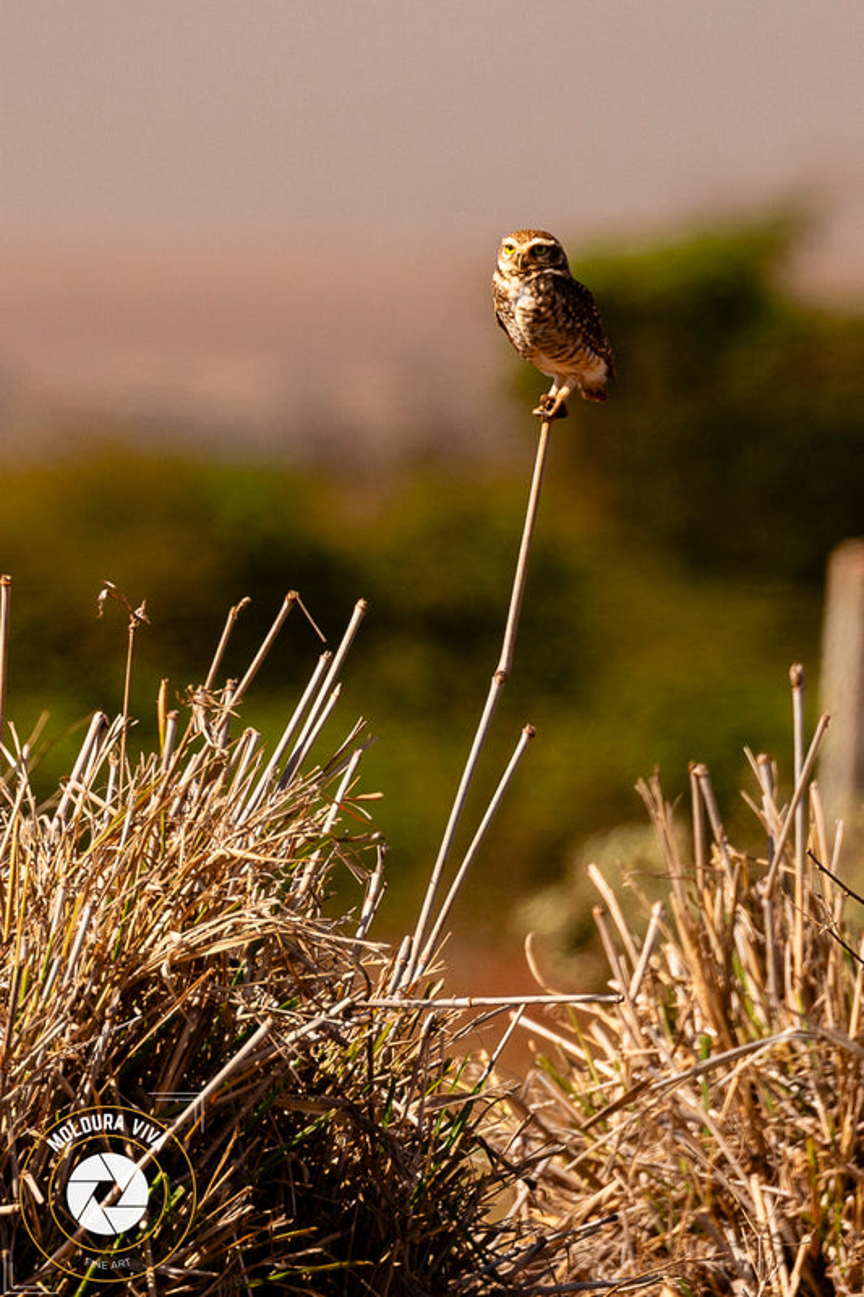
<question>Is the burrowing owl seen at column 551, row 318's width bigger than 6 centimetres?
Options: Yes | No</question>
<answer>Yes</answer>
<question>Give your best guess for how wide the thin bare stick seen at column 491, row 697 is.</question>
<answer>1 centimetre</answer>
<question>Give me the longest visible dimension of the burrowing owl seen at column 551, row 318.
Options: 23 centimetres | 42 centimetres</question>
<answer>23 centimetres</answer>
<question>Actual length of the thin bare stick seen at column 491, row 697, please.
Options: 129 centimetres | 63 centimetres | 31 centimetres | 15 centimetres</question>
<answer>63 centimetres</answer>
